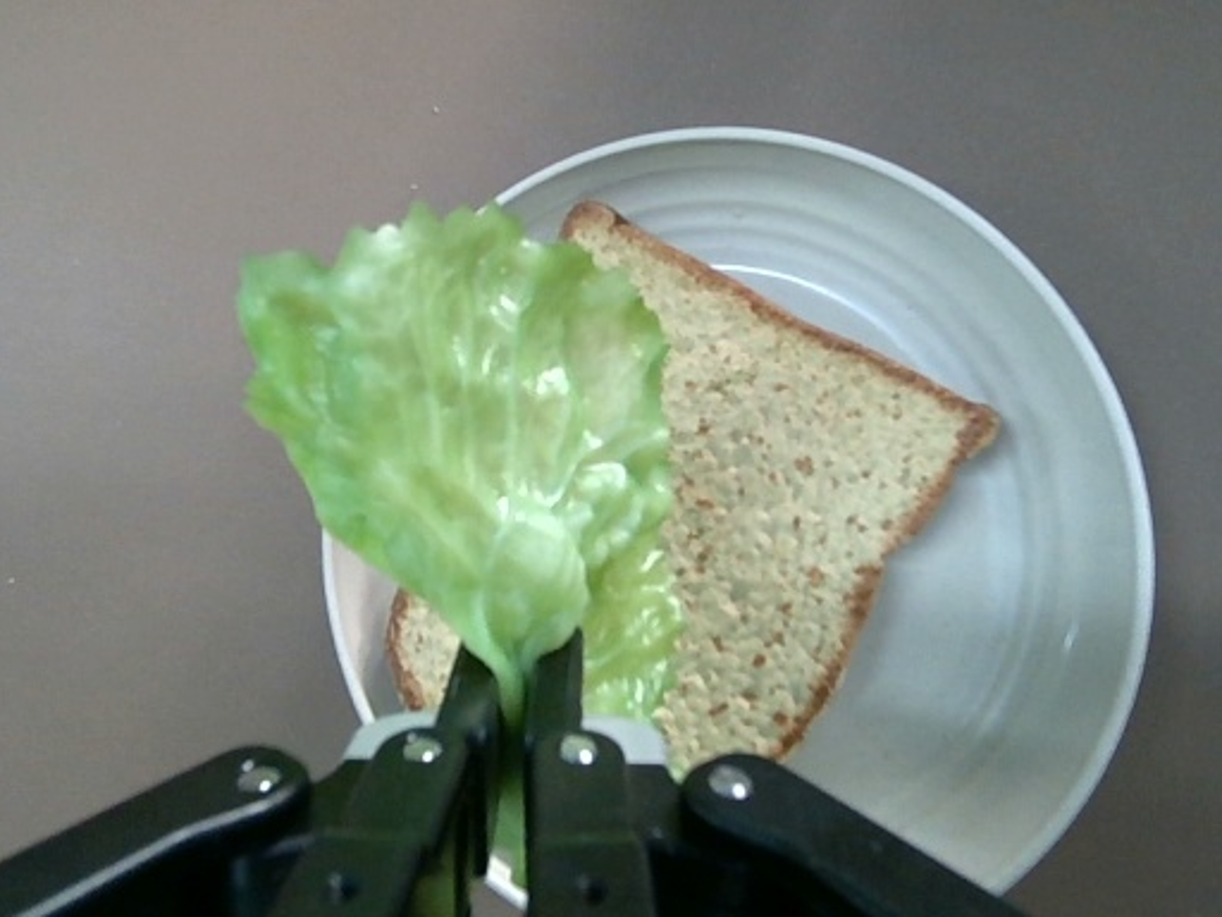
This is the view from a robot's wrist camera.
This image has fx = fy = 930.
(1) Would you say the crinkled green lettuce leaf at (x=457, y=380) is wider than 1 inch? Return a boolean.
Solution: True
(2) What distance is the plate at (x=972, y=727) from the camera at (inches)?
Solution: 8.2 inches
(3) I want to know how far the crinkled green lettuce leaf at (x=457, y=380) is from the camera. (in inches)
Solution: 5.8 inches
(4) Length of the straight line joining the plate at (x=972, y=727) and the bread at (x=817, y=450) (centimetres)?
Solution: 7.1 centimetres
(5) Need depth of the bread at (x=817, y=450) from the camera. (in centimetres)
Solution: 21.7 centimetres
